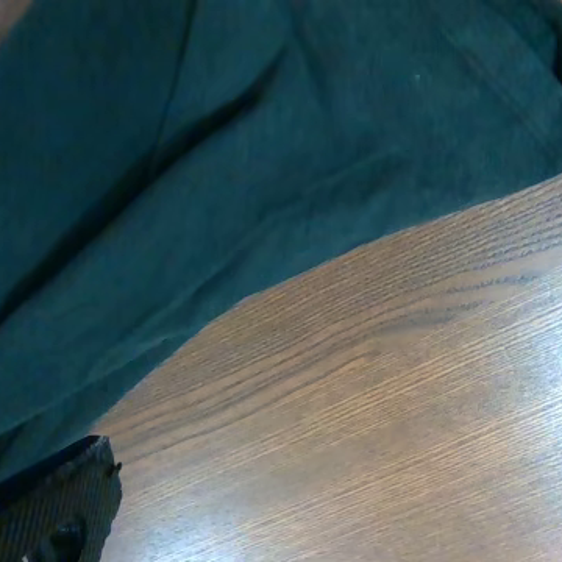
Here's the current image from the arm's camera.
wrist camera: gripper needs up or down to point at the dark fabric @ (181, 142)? Shift up, then it points at the dark fabric @ (181, 142).
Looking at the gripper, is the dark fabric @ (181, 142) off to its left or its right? From what I can see, left.
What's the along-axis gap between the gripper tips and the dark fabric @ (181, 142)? About 20.1 cm.
